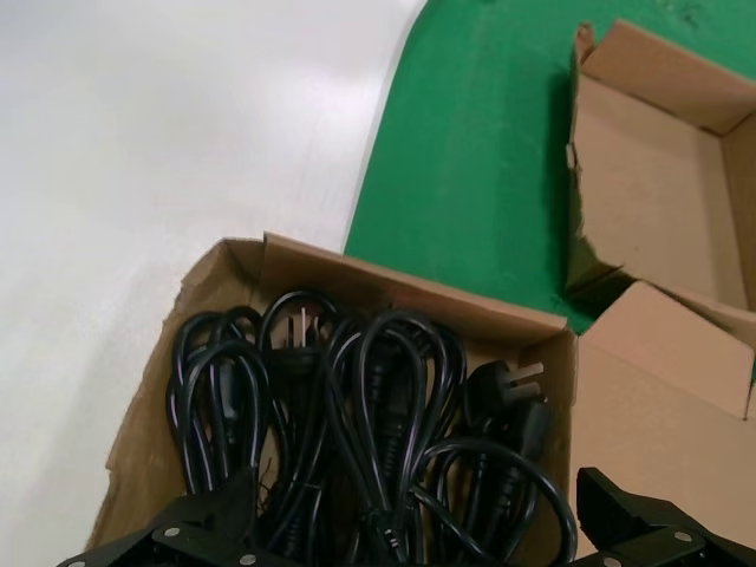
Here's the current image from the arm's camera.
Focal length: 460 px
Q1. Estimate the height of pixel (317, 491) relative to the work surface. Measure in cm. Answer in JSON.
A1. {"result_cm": 2.2}

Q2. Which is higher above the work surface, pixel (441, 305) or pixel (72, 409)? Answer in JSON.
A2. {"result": "pixel (441, 305)"}

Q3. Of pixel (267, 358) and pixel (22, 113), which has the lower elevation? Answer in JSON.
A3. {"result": "pixel (22, 113)"}

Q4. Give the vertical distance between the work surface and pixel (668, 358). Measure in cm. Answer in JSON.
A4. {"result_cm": 4.0}

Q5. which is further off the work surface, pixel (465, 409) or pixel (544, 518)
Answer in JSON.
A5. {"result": "pixel (544, 518)"}

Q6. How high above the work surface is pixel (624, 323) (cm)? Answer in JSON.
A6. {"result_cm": 5.5}

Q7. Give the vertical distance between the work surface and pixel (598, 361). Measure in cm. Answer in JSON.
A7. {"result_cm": 4.9}

